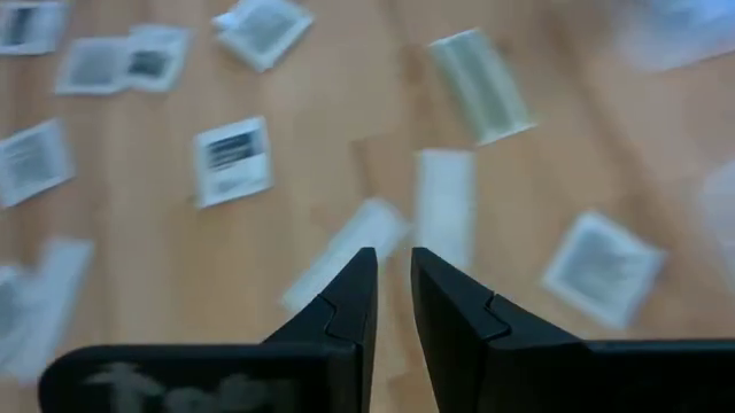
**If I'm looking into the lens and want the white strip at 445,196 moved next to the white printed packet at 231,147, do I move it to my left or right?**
right

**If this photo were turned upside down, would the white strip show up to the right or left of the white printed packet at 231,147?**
left

